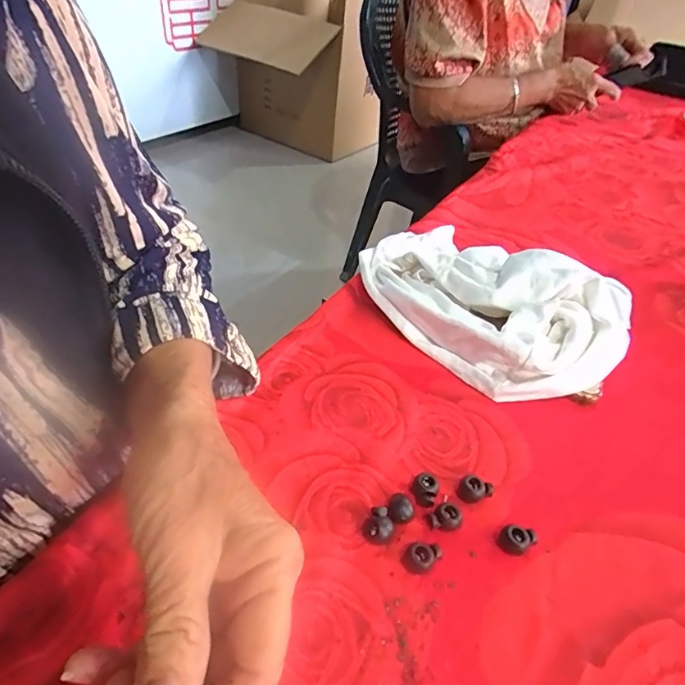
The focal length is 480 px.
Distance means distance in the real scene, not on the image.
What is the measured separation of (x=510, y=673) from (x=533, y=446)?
14.1 cm

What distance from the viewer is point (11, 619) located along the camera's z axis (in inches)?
8.29

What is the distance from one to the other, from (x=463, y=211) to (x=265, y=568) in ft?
1.659

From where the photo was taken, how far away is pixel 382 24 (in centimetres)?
96.0

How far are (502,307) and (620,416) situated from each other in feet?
0.374

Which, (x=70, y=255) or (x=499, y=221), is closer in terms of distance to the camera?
(x=70, y=255)

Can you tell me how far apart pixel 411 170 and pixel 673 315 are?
2.245ft

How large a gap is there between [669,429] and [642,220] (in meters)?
0.367

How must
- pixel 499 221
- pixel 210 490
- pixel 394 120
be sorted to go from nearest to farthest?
1. pixel 210 490
2. pixel 499 221
3. pixel 394 120

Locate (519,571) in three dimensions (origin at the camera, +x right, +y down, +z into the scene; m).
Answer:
(0.095, 0.124, 0.261)

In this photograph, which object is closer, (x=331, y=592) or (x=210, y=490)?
(x=210, y=490)

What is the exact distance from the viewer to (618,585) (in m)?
0.259

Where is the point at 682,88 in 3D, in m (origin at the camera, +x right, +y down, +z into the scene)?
(0.754, -0.563, 1.071)

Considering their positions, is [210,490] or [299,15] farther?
[299,15]

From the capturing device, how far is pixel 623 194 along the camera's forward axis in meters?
0.668

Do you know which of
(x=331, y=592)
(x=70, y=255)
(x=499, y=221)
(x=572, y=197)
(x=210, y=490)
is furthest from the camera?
(x=572, y=197)

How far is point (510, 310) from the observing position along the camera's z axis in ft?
1.194

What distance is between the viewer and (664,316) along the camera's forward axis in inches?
17.72

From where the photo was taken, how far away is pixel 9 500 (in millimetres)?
218

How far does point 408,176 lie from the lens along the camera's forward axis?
3.423 feet

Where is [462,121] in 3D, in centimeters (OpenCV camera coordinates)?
(21.4, -39.3, 86.2)

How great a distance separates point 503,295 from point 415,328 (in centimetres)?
7.2

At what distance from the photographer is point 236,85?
75.92 inches
